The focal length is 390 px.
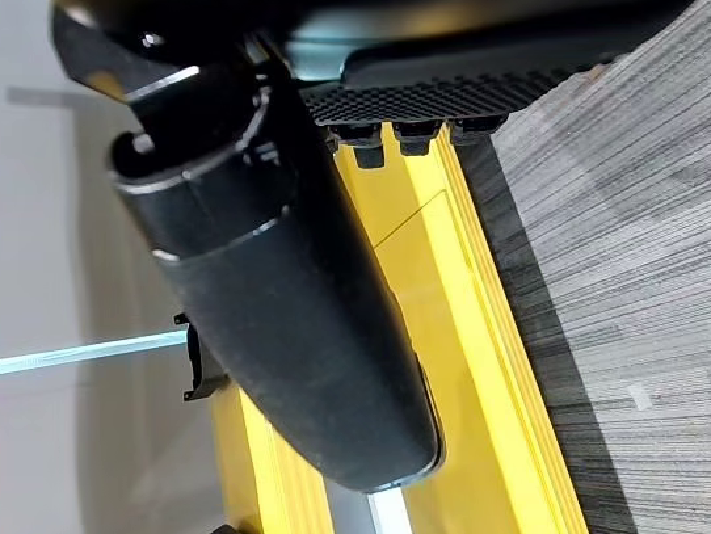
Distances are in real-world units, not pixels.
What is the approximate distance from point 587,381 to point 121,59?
873 mm

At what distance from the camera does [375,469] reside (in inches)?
3.94

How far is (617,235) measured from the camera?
67.6 centimetres

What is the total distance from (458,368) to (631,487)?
1.183 ft

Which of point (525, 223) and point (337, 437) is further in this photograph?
point (525, 223)

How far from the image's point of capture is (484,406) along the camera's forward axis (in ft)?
2.296

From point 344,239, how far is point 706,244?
2.400 feet

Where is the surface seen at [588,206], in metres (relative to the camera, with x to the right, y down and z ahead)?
(0.434, -0.114, 0.717)

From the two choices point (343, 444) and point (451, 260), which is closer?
point (343, 444)

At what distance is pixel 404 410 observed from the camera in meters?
0.089

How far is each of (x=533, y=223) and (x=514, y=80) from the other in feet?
2.760

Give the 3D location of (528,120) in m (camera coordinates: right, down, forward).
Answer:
(0.363, -0.311, 0.816)

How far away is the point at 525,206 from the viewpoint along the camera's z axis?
2.743ft

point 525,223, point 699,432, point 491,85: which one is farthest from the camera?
point 525,223

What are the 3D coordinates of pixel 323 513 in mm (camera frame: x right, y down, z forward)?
(-37, 286, 466)

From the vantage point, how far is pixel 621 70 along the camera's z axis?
0.653 m

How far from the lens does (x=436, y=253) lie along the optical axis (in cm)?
78.6

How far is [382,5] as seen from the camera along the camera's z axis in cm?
4.6

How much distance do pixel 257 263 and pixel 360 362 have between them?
0.028m

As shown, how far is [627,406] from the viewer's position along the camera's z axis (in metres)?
0.679

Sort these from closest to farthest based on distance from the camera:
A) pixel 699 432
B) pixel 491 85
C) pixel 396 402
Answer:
pixel 491 85 < pixel 396 402 < pixel 699 432

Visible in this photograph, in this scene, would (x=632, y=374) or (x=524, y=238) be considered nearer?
(x=632, y=374)

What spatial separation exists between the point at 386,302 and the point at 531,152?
34.02 inches
